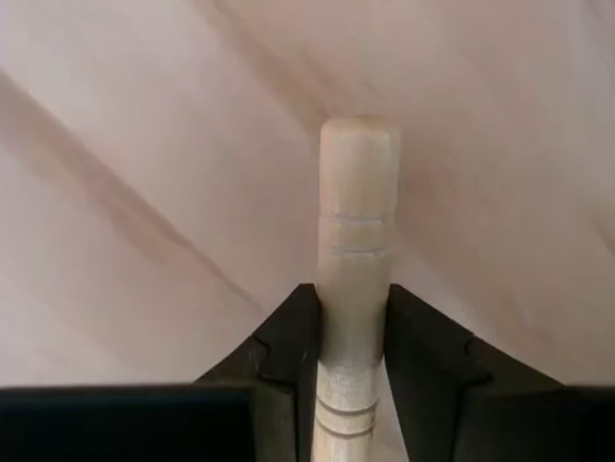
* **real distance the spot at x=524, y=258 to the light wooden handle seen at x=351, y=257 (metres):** 0.075
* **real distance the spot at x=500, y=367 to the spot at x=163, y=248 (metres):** 0.094
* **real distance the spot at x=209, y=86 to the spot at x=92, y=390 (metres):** 0.092
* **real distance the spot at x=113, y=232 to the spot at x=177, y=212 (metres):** 0.019
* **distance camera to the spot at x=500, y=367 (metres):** 0.062
